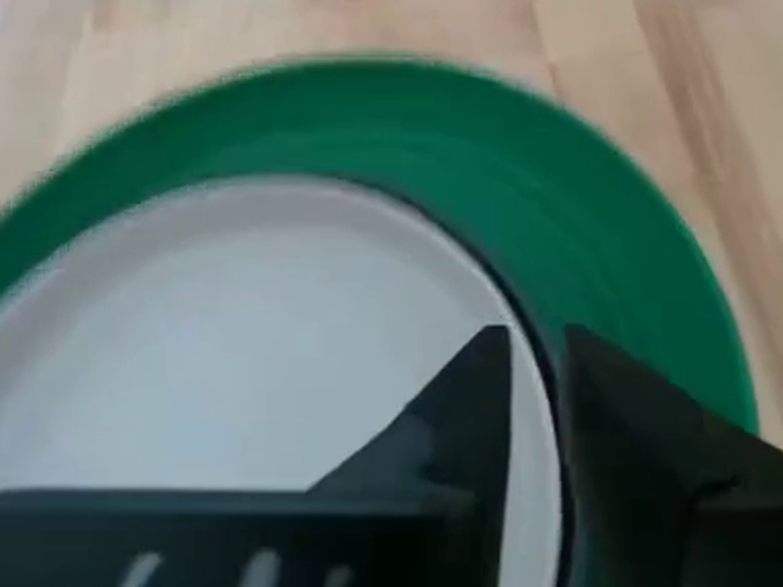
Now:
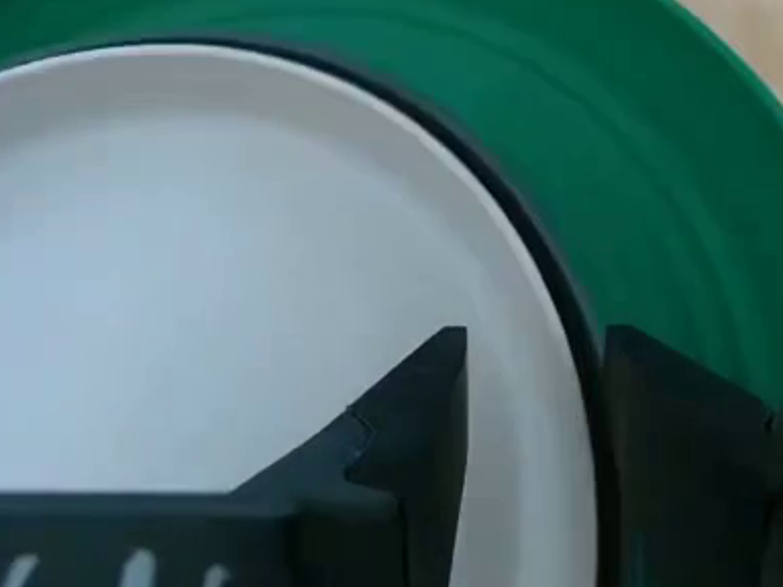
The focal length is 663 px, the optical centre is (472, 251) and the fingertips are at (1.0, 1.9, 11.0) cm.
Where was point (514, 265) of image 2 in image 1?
[488, 299]
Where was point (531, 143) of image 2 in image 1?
[480, 216]
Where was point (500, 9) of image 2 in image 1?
[444, 128]
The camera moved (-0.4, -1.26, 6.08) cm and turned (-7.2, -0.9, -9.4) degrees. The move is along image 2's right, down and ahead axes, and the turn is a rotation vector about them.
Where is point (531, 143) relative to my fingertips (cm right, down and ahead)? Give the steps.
Same point in image 1: (480, 216)
Lens distortion: small
Corrected for the turn = (480, 216) rotated by (7.2, 0.9, 9.4) degrees = (503, 134)
Disparity in x = 503 - 531 = -28 px
Pixels from centre = 503 - 472 = 31 px
Depth = (focal length × move right - pixels from centre × move ahead) / disparity = (663 × (-0.4) - 31 × 6.08) / (-28) = (-265.2 - 188.48) / (-28) = -453.68 / (-28) = 16.2 cm
Right of the camera = (x - centre x) × depth / focal length = (531 - 472) × 16.2 / 663 = 1.4 cm
Down from the camera = (y - centre y) × depth / focal length = (143 - 251) × 16.2 / 663 = -2.6 cm
Offset = (right, down, depth) - fingertips = (1.4, -2.6, 16.2) - (1.0, 1.9, 11.0) = (0.4, -4.5, 5.2) cm
Between the fingers? no
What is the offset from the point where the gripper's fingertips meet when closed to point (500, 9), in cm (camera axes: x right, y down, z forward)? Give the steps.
Same point in image 1: (444, 128)
Lens distortion: small, but the parallax is too slight for a reliable depth
Depth by eye ≈ 16.0 cm
Right of the camera = (x - centre x) × depth / focal length = (500 - 472) × 16.0 / 663 = 0.7 cm
Down from the camera = (y - centre y) × depth / focal length = (9 - 251) × 16.0 / 663 = -5.8 cm
Offset = (right, down, depth) - fingertips = (0.7, -5.8, 16.0) - (1.0, 1.9, 11.0) = (-0.3, -7.7, 5.0) cm
Between the fingers? no
